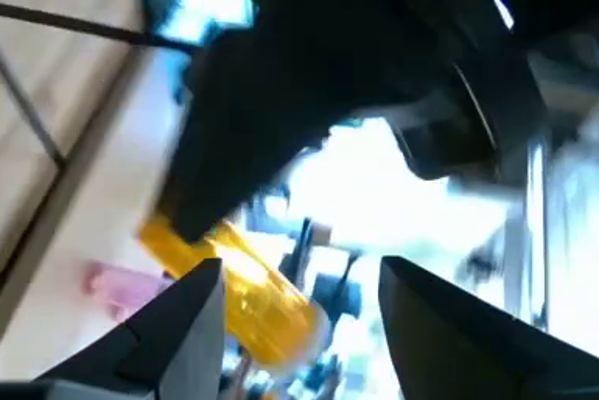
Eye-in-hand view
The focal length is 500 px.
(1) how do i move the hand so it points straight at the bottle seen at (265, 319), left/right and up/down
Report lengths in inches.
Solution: left by 0.4 inches, then down by 1.5 inches
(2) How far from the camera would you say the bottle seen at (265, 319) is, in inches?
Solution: 6.2 inches
